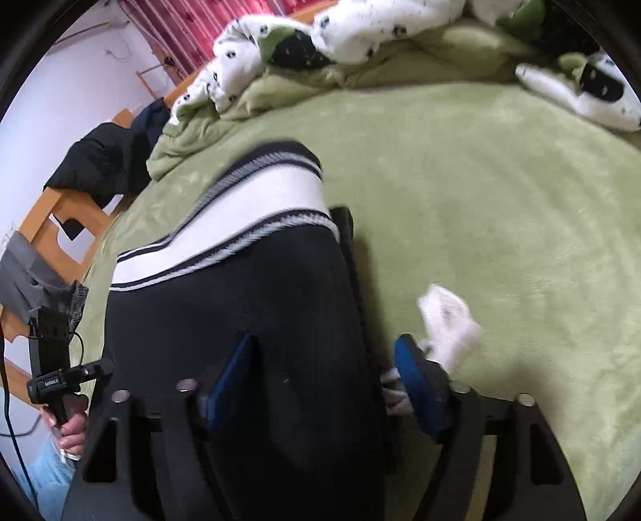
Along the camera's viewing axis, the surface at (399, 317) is 13.8 cm out.
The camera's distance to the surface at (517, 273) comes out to 11.7 cm.
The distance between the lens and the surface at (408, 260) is 15.6 cm.
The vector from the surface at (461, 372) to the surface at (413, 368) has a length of 4.3 cm.
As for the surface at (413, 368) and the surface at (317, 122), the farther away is the surface at (317, 122).
